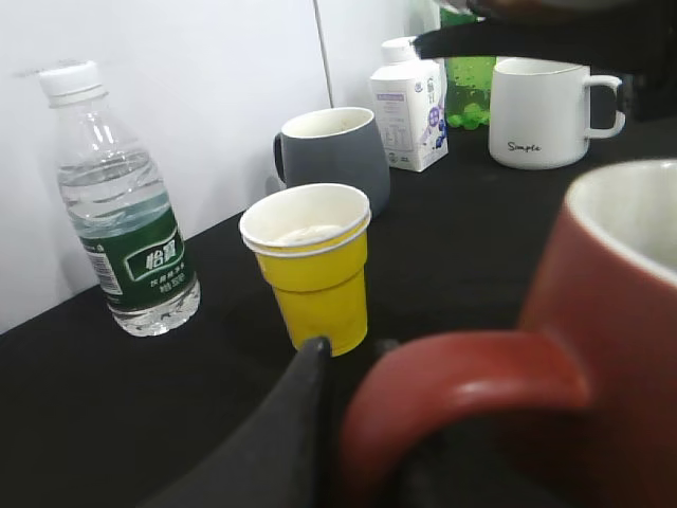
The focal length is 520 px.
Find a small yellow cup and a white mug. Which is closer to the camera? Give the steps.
Small yellow cup: at (311, 266), depth ~ 27.0 cm
White mug: at (541, 110), depth ~ 46.3 cm
Compare the depths: 27.0 < 46.3
Closer: small yellow cup
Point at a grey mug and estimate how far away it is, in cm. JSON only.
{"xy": [332, 159], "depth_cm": 41.5}
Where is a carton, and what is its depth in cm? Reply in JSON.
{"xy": [409, 110], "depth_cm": 50.6}
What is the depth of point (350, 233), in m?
0.270
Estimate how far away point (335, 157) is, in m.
0.414
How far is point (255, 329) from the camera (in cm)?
33.4
